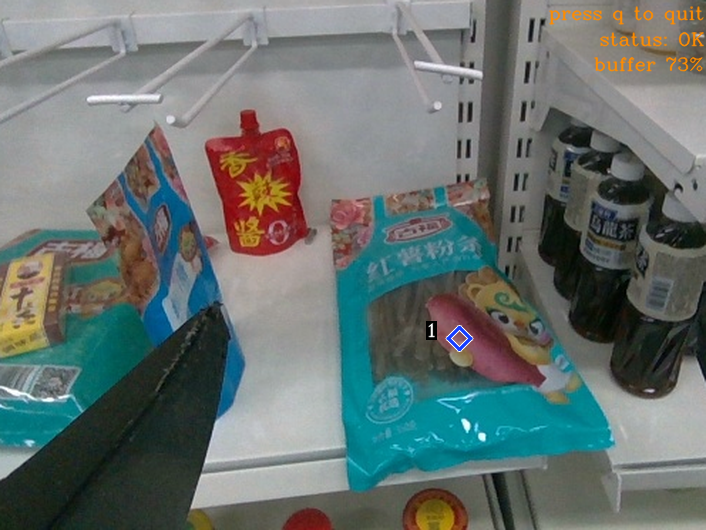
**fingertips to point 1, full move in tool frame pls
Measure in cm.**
4.0 to the right; 28.5 down; 29.2 forward

